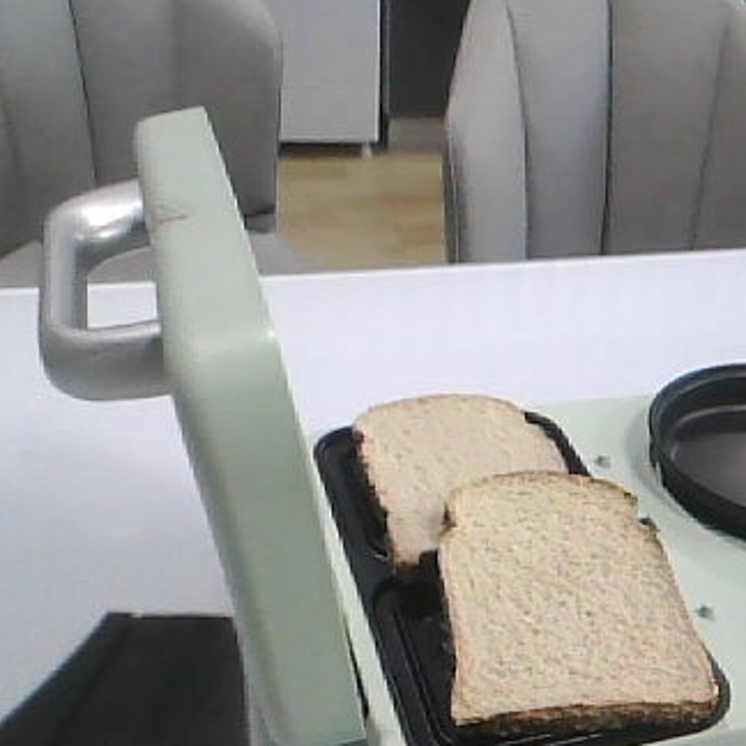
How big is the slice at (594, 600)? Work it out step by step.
Real size ≈ 10.2 cm
Edge pixels: (447, 607), (681, 596)
Size in pixels = √((681 - 447)² + (607 - 596)²) = 234 px
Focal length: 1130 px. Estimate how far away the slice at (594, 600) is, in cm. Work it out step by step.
Distance from the camera = focal length · real size / size in pixels = 1130 · 10.2 / 234 = 49.3 cm
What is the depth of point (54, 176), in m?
1.593
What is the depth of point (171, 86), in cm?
161.5
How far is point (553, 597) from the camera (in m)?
0.478
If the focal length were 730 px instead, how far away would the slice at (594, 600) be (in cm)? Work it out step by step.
Distance from the camera = focal length · real size / size in pixels = 730 · 10.2 / 234 = 31.8 cm
